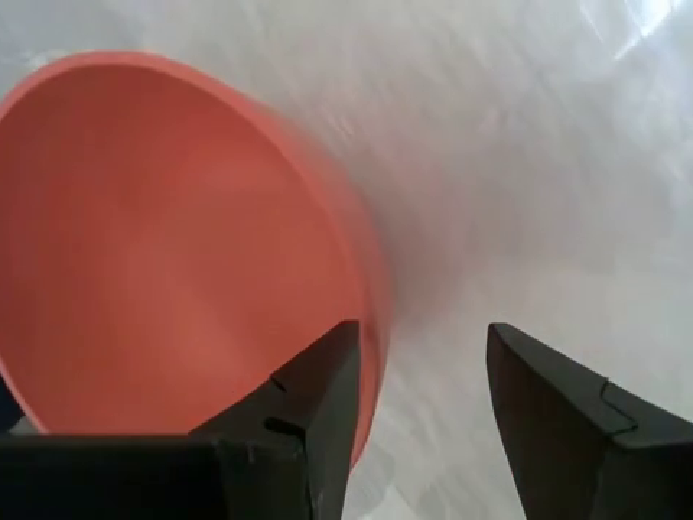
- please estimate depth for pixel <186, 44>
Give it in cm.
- Approximately 19.8 centimetres
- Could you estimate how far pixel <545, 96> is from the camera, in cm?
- Approximately 14.8 centimetres
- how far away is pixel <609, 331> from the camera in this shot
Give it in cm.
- Approximately 16.0 centimetres
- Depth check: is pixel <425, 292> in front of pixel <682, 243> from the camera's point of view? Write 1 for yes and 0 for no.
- 0
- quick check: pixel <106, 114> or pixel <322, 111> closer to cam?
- Pixel <106, 114>
